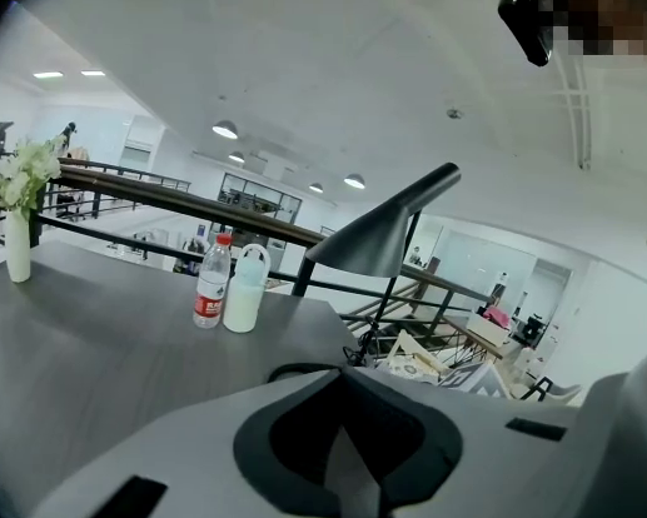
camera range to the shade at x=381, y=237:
253 mm
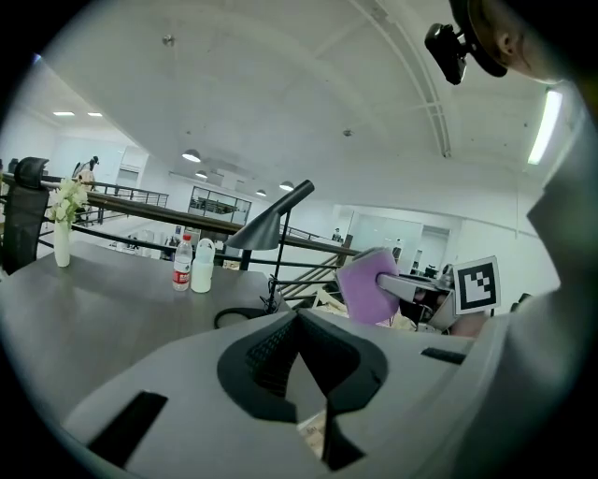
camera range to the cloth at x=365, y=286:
234 mm
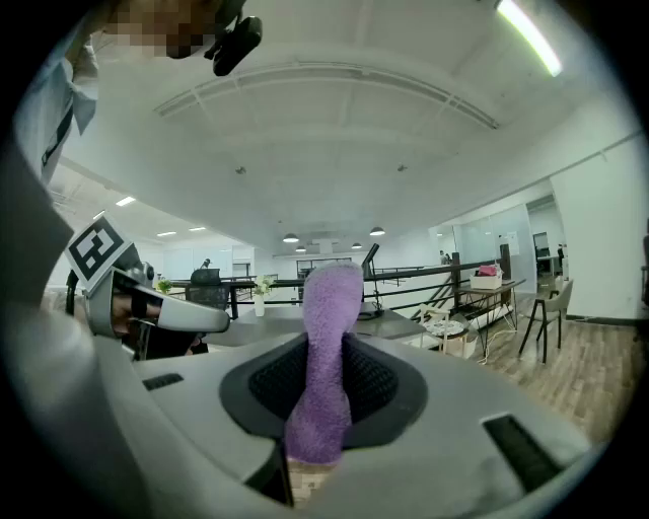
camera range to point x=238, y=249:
5806 mm
